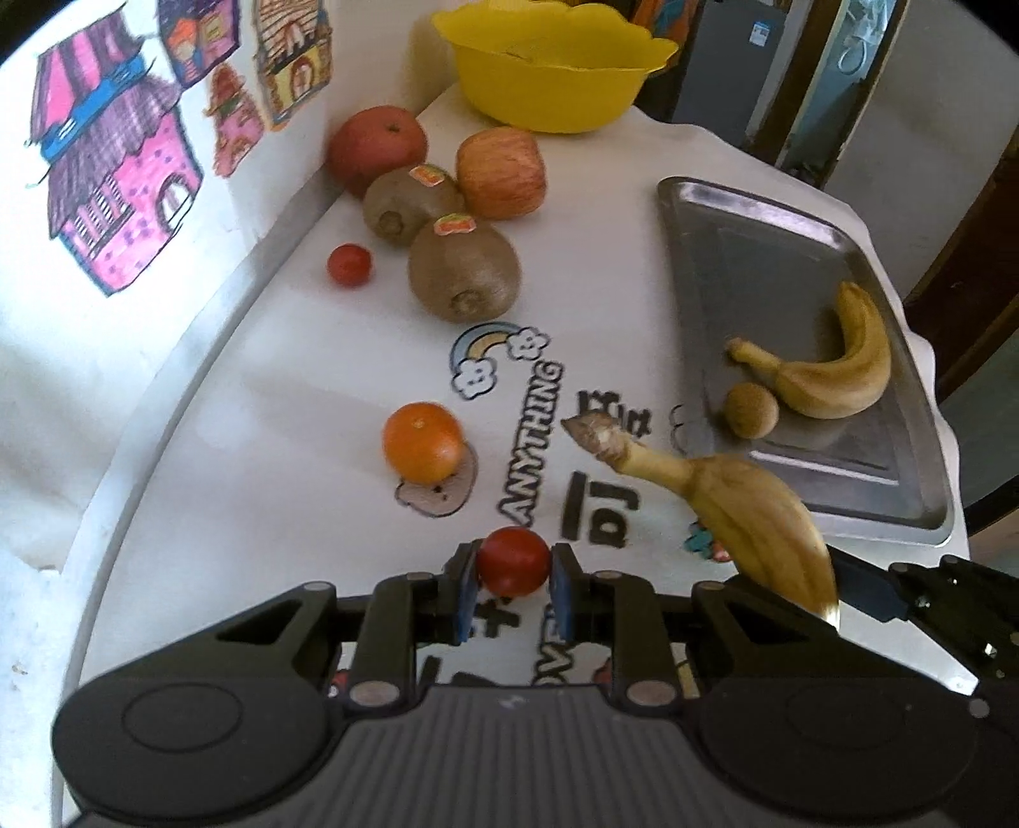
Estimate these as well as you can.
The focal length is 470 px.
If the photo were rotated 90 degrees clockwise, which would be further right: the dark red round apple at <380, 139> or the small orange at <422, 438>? The dark red round apple.
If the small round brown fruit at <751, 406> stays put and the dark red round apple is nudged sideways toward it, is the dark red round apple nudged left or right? Right.
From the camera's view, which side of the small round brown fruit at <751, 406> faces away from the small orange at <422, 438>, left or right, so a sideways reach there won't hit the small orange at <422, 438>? Right.
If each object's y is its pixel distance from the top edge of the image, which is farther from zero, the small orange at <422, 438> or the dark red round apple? The small orange.
